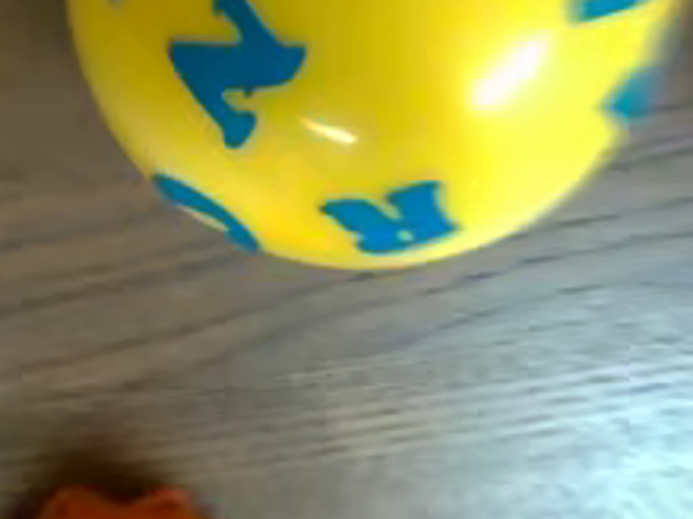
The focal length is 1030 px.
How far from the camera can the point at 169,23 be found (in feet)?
0.299

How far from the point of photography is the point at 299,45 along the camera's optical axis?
8.9cm

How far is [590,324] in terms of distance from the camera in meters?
0.179

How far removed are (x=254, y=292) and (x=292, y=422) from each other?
2.4 cm

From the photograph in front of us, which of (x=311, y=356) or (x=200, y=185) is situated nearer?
(x=200, y=185)

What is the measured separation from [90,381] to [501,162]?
0.085 metres

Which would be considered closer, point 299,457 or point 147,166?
point 147,166

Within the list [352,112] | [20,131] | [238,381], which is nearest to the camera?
[352,112]

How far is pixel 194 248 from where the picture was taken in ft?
0.510

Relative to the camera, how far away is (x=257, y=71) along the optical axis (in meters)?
0.090

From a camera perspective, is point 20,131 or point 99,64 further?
point 20,131

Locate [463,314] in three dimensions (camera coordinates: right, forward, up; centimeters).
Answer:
(1.9, 17.2, -0.9)

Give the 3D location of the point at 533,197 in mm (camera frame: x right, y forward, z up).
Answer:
(18, 104, 6)

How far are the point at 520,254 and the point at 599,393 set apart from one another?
31 mm

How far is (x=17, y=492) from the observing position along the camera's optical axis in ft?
0.522

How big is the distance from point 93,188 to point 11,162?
0.012m

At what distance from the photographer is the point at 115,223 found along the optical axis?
0.495 feet

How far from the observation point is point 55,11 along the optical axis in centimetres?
13.9

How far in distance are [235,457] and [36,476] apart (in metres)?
0.032

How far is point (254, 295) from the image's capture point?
0.527ft

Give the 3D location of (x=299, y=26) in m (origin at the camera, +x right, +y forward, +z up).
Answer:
(-0.004, 0.088, 0.020)

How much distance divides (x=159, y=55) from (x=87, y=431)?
0.277 ft

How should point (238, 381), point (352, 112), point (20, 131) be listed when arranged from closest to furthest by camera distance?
point (352, 112), point (20, 131), point (238, 381)
